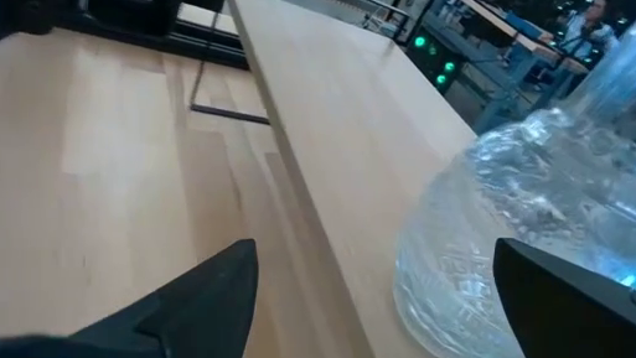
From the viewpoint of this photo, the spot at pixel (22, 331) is 233 mm away.
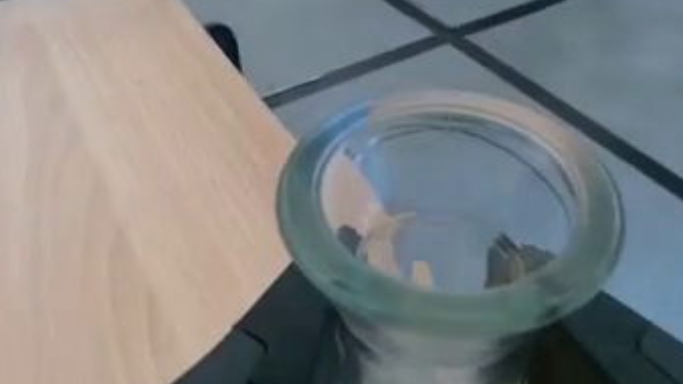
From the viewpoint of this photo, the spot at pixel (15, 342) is 203 mm away.
